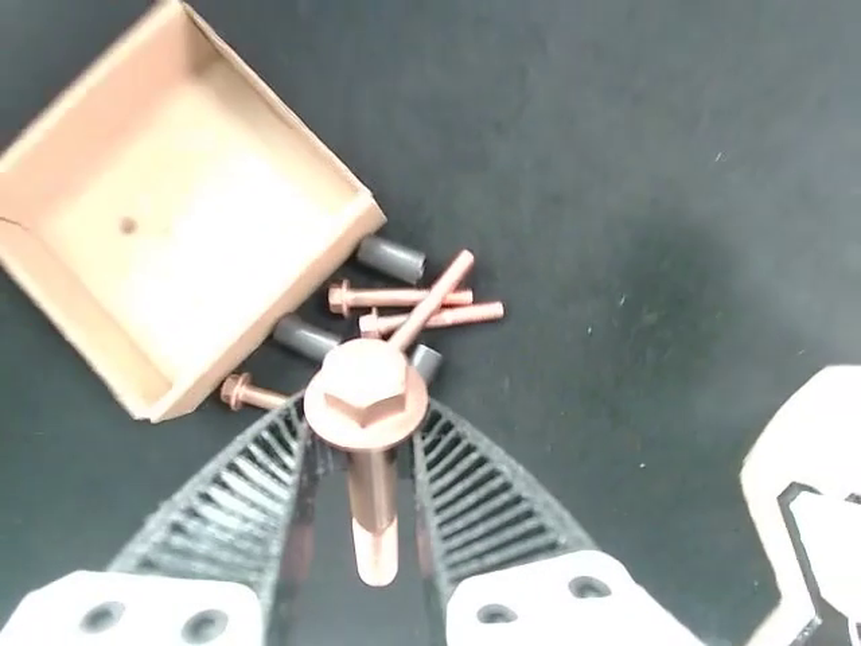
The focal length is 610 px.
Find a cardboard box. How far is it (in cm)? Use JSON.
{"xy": [175, 209], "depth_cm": 35.5}
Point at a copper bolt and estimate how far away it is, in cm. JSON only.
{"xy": [345, 299], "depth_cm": 33.3}
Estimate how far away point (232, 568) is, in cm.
8.2
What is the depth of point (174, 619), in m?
0.07
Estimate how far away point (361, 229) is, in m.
0.32
